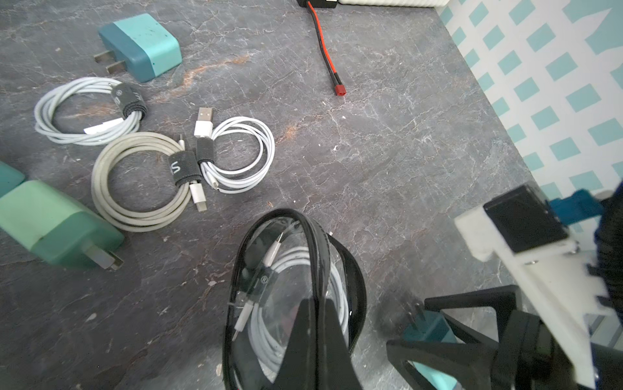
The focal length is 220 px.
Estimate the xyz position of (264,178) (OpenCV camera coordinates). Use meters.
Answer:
(-0.049, -0.010, 0.216)

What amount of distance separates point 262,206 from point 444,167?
263 mm

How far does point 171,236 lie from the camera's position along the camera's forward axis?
173 millimetres

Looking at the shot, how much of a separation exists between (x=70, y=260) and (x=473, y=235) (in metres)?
0.242

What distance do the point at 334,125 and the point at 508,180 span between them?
31.5 centimetres

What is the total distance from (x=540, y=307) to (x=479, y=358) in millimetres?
45

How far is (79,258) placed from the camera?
12.7 centimetres

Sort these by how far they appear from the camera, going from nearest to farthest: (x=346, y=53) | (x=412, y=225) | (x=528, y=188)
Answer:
1. (x=528, y=188)
2. (x=412, y=225)
3. (x=346, y=53)

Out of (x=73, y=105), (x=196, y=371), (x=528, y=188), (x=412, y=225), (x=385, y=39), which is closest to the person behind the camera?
(x=528, y=188)

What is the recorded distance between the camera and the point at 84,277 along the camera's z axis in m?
0.147

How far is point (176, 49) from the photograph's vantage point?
0.206 m

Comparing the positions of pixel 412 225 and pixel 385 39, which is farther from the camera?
pixel 385 39

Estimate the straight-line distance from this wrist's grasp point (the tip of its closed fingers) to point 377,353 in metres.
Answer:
0.146

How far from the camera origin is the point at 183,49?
0.758 feet

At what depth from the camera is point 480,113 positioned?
15.74 inches

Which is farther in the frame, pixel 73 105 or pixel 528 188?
pixel 73 105

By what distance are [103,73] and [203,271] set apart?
0.190 meters

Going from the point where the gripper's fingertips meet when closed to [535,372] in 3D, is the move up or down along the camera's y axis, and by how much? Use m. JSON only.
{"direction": "down", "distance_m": 0.043}

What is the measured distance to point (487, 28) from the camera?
0.446m

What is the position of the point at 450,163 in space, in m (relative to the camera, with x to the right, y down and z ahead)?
(0.202, -0.036, 0.323)

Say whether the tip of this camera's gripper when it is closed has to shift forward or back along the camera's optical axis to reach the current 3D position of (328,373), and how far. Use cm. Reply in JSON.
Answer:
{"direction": "back", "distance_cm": 3.6}

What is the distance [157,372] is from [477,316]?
309 mm

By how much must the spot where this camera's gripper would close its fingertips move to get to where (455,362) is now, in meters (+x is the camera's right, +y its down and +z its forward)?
(0.086, 0.048, 0.037)

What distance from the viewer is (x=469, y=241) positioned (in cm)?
14.3

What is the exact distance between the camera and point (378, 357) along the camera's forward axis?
19.6 centimetres

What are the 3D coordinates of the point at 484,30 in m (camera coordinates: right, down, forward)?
(0.354, -0.308, 0.450)

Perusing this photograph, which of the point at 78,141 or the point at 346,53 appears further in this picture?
the point at 346,53
